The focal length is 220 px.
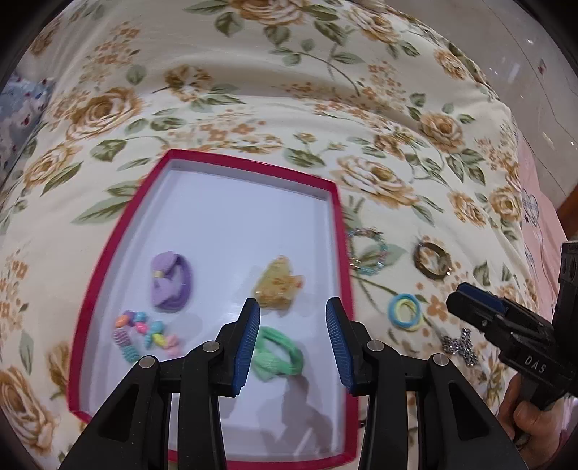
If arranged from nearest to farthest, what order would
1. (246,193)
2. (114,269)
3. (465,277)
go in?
(114,269), (246,193), (465,277)

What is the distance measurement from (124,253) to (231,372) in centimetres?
16.9

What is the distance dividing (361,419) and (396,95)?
0.643m

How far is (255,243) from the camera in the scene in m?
0.214

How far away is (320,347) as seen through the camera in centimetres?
17.5

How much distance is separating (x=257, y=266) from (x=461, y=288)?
0.650ft

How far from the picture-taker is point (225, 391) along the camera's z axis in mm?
64

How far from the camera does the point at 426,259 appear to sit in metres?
0.267

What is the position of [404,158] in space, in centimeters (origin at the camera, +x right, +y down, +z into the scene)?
(24.1, -19.2, 41.3)

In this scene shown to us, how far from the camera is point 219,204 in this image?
0.227 metres

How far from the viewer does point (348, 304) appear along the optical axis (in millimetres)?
178

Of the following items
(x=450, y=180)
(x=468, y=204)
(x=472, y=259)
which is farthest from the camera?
(x=450, y=180)

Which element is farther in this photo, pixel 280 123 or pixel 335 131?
pixel 335 131

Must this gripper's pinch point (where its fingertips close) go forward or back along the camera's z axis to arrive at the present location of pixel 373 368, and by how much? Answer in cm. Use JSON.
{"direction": "back", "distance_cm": 6.2}

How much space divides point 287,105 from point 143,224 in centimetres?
35.9

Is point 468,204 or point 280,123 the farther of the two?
point 468,204

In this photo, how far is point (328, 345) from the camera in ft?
0.582

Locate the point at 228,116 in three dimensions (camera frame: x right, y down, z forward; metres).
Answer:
(-0.115, -0.233, 0.335)

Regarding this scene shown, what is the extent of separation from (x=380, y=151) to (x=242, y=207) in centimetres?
32.1

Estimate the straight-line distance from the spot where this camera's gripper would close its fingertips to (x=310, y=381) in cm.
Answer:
7.9

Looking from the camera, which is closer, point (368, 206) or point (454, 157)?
point (368, 206)

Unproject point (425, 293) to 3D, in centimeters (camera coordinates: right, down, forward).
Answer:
(16.2, 5.6, 23.4)

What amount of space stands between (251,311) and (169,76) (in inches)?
18.17

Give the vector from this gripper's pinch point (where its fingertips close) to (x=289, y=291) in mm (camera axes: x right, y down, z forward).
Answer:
(-3, 0, 43)

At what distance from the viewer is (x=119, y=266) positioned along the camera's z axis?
0.156 meters

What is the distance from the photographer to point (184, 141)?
0.287 metres

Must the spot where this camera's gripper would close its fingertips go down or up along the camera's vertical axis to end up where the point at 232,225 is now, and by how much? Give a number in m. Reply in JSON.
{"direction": "up", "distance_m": 0.057}
